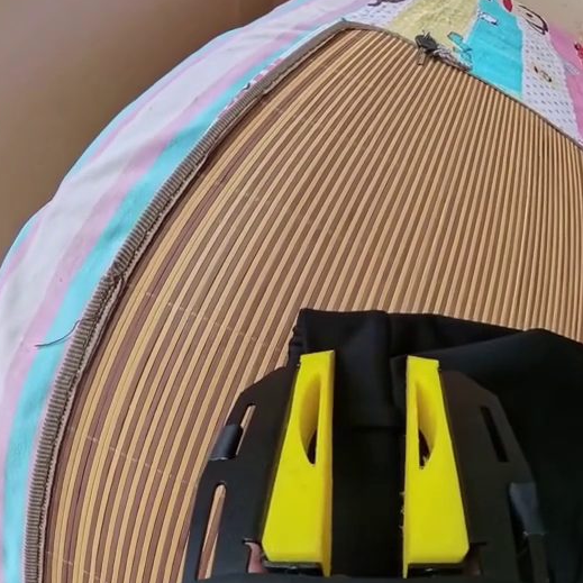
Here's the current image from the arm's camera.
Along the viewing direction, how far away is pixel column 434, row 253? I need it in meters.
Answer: Approx. 0.224 m.
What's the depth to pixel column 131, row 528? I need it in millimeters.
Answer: Approx. 147 mm.
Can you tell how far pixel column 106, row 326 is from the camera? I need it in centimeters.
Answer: Approx. 18.9 cm.
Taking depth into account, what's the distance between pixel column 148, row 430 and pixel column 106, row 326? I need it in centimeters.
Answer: Approx. 7.0 cm.
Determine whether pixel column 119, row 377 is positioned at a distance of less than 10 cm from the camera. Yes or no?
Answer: No.
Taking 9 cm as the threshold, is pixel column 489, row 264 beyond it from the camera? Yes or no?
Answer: Yes.
